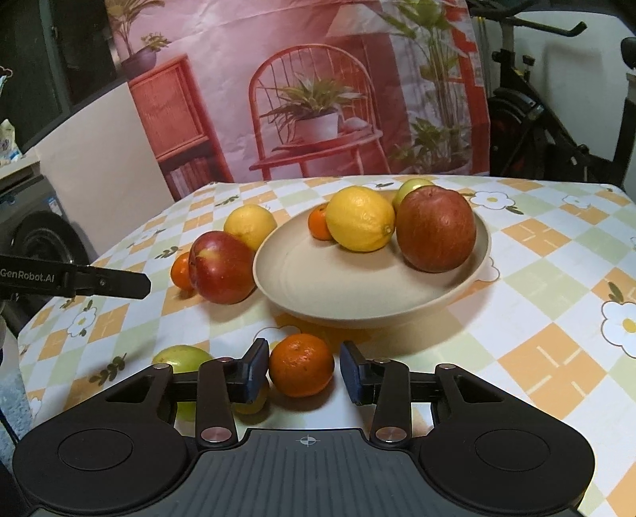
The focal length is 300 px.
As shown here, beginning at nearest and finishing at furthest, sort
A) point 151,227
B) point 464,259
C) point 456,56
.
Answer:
point 464,259, point 151,227, point 456,56

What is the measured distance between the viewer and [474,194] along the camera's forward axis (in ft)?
1.014

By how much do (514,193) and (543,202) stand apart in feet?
0.142

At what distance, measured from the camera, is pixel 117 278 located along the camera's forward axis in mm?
168

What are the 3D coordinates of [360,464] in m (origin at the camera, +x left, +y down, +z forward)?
(-0.011, 0.036, 0.049)

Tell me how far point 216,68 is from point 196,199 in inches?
18.20

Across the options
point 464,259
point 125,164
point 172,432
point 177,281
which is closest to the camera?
point 172,432

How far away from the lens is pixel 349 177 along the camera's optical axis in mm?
464

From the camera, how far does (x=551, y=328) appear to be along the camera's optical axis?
138 millimetres

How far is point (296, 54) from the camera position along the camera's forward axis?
721 millimetres

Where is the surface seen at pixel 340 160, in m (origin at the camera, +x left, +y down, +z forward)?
(-0.120, -0.394, 0.935)

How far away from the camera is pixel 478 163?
101.2 cm

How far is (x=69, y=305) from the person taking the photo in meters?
0.366

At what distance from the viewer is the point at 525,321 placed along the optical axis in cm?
15.1

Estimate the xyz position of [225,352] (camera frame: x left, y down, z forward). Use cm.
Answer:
(5.8, 5.5, 20.9)

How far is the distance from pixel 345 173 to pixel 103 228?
1.104 meters

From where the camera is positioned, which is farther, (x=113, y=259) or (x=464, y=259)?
(x=113, y=259)

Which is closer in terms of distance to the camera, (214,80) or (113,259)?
(113,259)

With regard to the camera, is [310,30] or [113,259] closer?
[113,259]

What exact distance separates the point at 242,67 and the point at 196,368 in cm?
89.3

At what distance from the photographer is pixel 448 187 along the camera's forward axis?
344 mm

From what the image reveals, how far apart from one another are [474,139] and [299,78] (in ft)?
2.378

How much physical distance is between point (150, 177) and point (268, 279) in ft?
3.785
